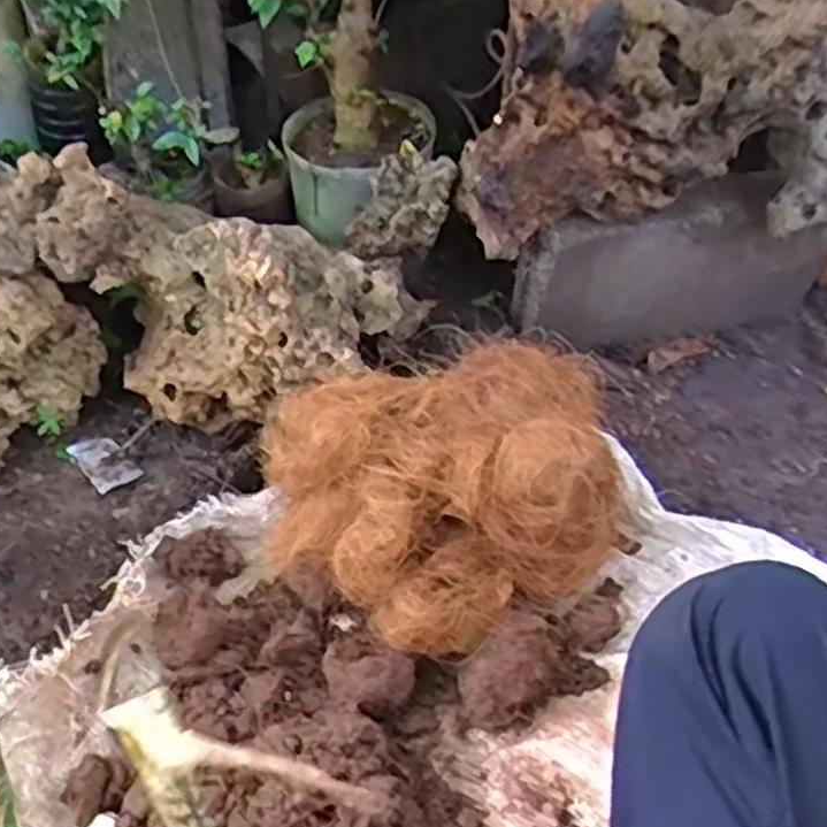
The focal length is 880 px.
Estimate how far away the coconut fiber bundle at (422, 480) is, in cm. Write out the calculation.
Edges: (264, 480), (622, 480)
Real size ≈ 28.1 cm
Size in the image = 622 - 264 = 358 px
Distance = focal length · real size / size in the image = 880 · 28.1 / 358 = 69.1 cm
